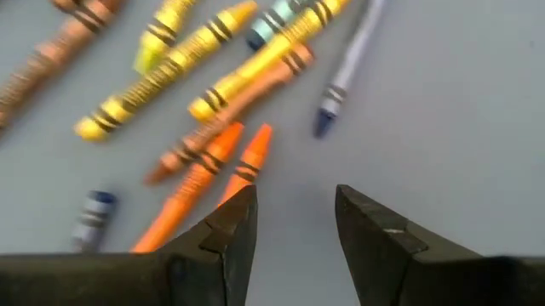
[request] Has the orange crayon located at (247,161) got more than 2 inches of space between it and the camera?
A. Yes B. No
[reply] A
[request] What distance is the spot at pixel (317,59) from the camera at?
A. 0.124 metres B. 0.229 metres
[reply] A
